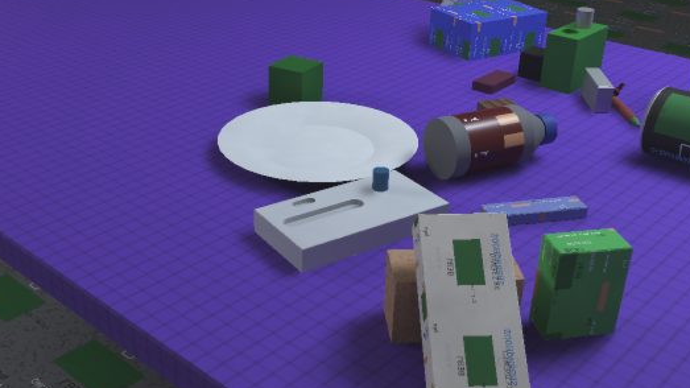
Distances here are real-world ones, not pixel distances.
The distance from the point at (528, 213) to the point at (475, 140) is 0.088 m.
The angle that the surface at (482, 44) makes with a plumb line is 0 degrees.
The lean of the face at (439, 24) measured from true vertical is 0 degrees.
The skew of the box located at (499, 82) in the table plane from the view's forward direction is 39 degrees.
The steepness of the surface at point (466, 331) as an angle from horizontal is 39 degrees.
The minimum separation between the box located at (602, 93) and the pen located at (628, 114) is 0.005 m.
